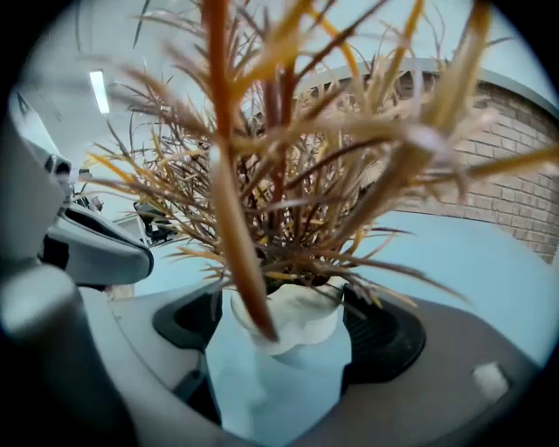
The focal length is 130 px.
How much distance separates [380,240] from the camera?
26.1 cm

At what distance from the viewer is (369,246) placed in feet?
0.81
